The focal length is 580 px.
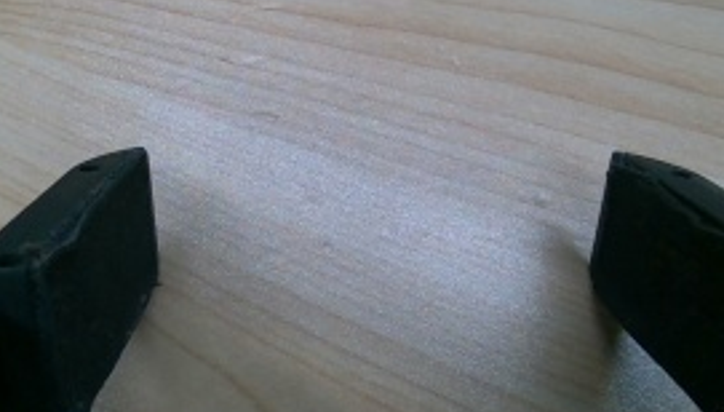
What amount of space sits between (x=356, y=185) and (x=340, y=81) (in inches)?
0.95

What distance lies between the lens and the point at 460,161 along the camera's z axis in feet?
0.372

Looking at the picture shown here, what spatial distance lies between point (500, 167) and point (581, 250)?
21 mm

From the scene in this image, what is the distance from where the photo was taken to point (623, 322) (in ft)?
0.307

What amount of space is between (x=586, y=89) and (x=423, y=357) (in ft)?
0.215

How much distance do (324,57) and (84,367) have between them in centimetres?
7.8

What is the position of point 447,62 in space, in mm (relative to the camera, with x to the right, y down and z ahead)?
(18, -30, 123)

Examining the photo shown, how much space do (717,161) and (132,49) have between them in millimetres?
121

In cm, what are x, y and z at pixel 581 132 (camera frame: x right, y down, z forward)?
(4.4, -1.5, 11.8)

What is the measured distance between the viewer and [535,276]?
0.105 meters

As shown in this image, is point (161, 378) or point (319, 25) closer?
point (161, 378)

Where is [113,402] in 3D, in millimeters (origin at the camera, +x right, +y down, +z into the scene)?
(-40, 31, 92)

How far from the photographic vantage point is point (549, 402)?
97mm

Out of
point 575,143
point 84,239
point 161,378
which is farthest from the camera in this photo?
point 575,143

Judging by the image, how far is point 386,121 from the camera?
116 millimetres

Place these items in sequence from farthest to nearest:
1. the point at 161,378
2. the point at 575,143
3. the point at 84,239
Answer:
the point at 575,143
the point at 161,378
the point at 84,239

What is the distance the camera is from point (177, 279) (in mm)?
101

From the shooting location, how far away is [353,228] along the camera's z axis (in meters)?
0.107

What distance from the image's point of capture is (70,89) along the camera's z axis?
115 mm

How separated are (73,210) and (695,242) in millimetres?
75

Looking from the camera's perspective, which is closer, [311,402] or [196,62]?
[311,402]

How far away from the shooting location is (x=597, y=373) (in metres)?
0.099
